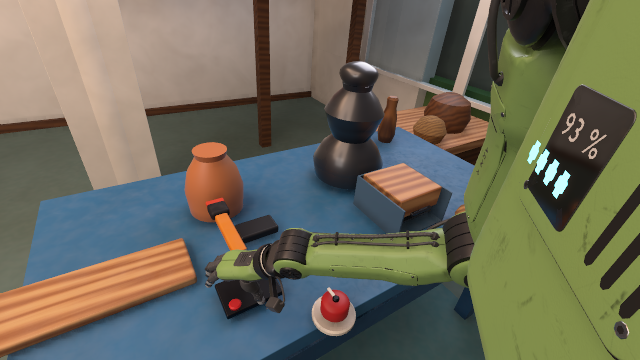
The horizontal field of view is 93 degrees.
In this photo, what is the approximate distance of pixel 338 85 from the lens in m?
3.936

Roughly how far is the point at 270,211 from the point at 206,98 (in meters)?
3.261

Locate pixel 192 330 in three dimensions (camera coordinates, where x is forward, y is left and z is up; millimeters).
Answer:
(661, 278, -329)

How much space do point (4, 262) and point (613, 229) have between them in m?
2.459

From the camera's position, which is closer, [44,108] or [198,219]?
[198,219]

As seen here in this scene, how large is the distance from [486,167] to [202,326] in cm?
65.7

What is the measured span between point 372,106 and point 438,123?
89.1cm

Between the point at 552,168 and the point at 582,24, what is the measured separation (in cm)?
5.2

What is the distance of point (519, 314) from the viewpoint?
0.364ft

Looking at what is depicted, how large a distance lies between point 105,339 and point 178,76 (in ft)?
11.435

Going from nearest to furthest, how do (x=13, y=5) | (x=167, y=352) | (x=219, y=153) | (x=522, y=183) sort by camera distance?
1. (x=522, y=183)
2. (x=167, y=352)
3. (x=219, y=153)
4. (x=13, y=5)

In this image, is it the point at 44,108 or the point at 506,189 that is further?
the point at 44,108

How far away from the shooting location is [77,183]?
233.2 centimetres

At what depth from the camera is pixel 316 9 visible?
3.953 meters

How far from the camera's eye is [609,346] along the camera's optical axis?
70mm

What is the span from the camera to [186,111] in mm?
3722

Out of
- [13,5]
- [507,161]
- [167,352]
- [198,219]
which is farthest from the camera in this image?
[13,5]

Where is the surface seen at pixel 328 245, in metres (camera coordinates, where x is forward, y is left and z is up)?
(0.480, -0.013, -0.104)

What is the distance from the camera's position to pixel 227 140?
313.6cm

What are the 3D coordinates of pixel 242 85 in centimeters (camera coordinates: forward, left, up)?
(397.5, 101.7, 124.0)

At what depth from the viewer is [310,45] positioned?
4208 millimetres

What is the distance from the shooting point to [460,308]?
5.144 ft
